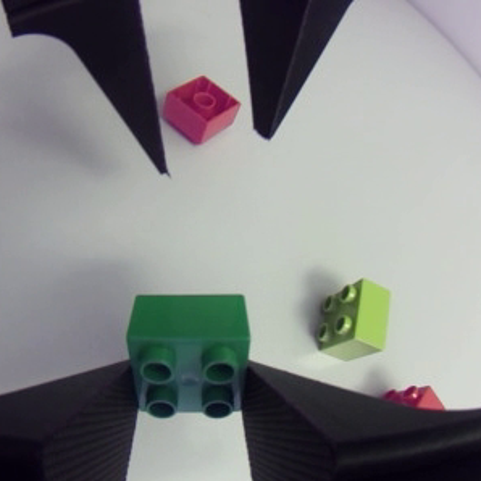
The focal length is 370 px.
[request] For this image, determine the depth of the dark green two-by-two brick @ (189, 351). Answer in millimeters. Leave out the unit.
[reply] 100
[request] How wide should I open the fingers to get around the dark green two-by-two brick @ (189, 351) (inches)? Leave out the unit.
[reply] 1.3
